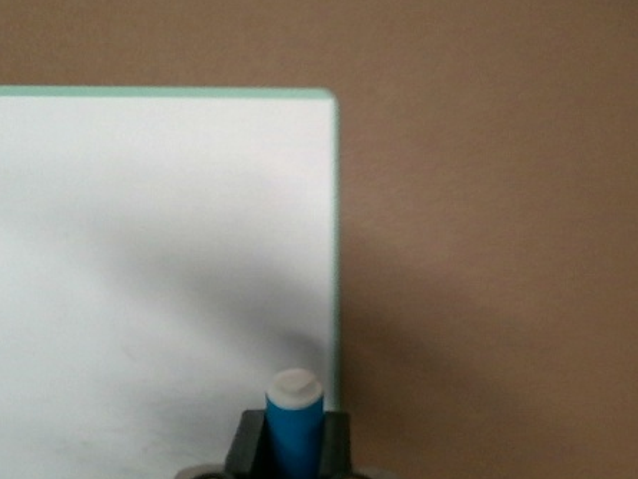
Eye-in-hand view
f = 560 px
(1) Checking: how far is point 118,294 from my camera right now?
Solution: The depth is 26.2 centimeters.
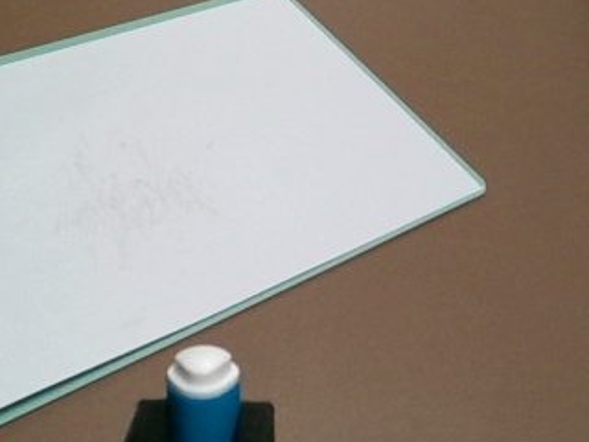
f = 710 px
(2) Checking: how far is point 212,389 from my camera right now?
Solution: The depth is 14.3 centimeters.
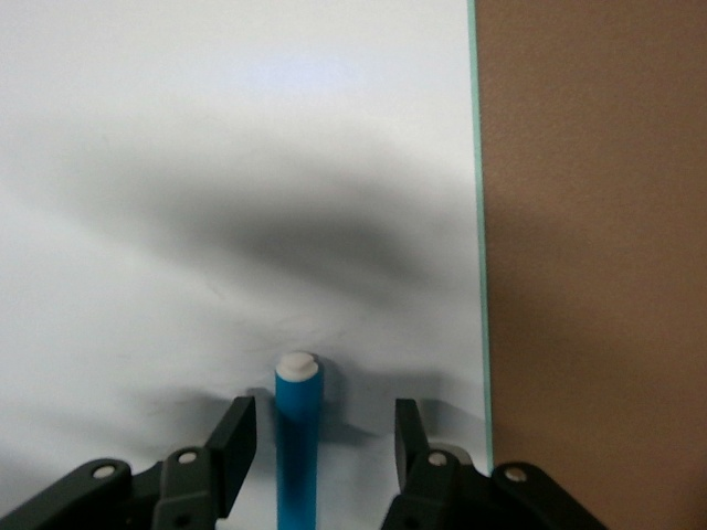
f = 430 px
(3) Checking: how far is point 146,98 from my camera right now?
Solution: The depth is 14.2 centimeters.
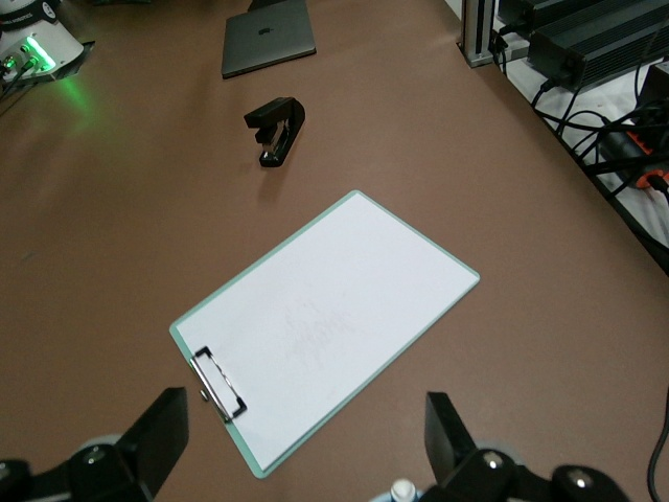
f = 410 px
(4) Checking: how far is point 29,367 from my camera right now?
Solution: The depth is 50.4 centimeters.
